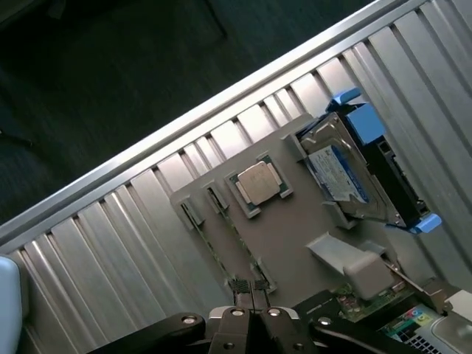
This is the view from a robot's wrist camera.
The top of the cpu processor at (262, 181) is 2.5 cm above the work surface.
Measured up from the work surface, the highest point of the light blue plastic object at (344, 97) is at 16.8 cm.
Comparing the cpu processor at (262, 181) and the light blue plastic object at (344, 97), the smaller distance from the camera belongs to the light blue plastic object.
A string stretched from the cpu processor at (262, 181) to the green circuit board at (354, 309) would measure 16.6 cm.
